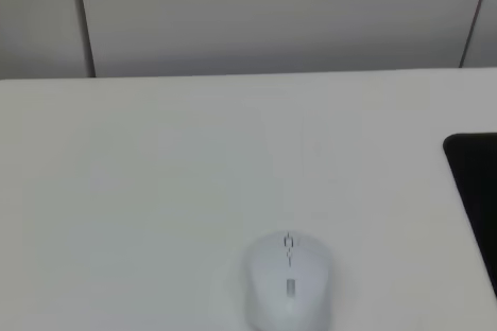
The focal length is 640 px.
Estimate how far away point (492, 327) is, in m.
0.443
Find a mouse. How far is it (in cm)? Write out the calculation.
Location: (289, 265)
Edge pixels: (246, 285), (329, 285)
Apparent size = 329 − 246 = 83 px
True size ≈ 5.7 cm
Distance = focal length × true size ÷ apparent size = 640 × 5.7 ÷ 83 = 44.0 cm
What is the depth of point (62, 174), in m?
0.558
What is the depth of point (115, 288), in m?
0.474
